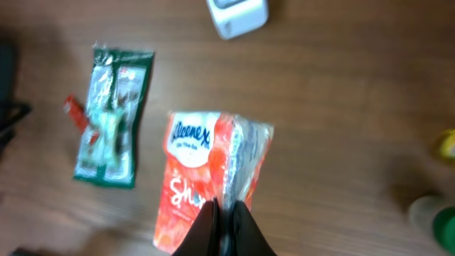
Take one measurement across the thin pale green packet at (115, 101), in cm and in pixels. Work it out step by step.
Actual size ≈ 29.3 cm
Edge pixels: (103, 186), (123, 49)
Size in the image = sqrt((123 - 103)^2 + (186 - 49)^2) = 138 px
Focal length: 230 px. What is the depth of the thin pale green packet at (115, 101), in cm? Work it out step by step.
Depth = focal length * actual size / size in the image = 230 * 29.3 / 138 = 48.8 cm
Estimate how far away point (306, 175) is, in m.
0.41
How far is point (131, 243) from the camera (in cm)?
47.5
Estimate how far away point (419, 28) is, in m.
0.38
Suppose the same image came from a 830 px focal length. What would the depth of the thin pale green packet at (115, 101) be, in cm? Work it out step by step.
Depth = focal length * actual size / size in the image = 830 * 29.3 / 138 = 176.2 cm
